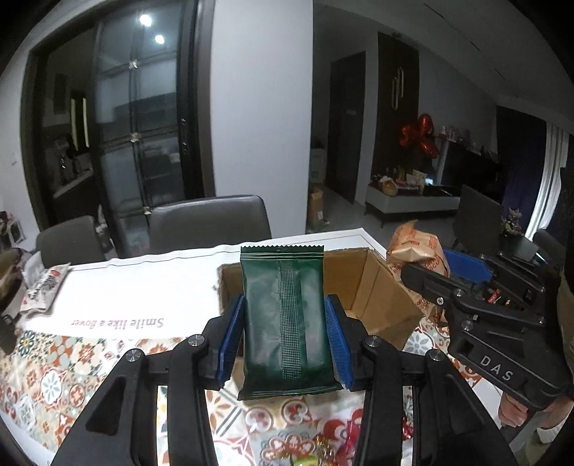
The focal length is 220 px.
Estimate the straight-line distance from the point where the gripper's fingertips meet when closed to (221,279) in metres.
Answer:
0.152

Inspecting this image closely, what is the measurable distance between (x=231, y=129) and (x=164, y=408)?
48.80 inches

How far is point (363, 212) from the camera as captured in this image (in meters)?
2.611

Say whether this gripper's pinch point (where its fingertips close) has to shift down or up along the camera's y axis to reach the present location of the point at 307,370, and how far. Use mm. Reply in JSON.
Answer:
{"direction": "down", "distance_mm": 29}

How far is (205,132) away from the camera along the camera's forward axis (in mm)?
1053

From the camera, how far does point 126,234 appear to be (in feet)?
4.301

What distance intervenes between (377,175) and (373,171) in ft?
0.250

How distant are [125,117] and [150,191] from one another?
0.536 m

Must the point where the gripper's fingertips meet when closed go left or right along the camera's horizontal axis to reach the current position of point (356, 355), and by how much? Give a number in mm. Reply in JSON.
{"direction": "right", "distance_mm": 28}

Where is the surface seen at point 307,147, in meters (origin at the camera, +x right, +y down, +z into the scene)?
(0.143, -0.596, 1.263)

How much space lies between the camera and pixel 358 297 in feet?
1.220

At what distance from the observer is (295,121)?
1157mm

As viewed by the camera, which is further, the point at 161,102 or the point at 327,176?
the point at 327,176

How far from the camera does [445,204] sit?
7.773ft

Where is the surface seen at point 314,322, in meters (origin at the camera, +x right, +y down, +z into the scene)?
(0.016, 0.042, 0.112)

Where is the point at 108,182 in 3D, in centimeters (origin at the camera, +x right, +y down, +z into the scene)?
(-116.3, -40.4, 107.8)

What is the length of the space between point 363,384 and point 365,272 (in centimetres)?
29.8

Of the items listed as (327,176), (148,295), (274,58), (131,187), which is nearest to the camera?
(148,295)

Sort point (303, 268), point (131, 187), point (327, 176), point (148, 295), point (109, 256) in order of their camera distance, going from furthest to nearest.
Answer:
1. point (327, 176)
2. point (109, 256)
3. point (131, 187)
4. point (148, 295)
5. point (303, 268)

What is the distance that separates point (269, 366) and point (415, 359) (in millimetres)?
69

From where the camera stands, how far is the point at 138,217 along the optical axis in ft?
4.198

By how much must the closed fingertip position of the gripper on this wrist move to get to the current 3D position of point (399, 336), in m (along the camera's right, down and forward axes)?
(0.135, 0.075, 0.088)

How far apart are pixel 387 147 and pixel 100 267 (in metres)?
2.672

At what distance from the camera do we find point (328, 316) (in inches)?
4.33

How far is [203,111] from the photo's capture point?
98.5 cm

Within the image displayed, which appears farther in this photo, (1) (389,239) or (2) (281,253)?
(1) (389,239)

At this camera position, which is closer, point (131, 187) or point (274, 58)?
point (274, 58)
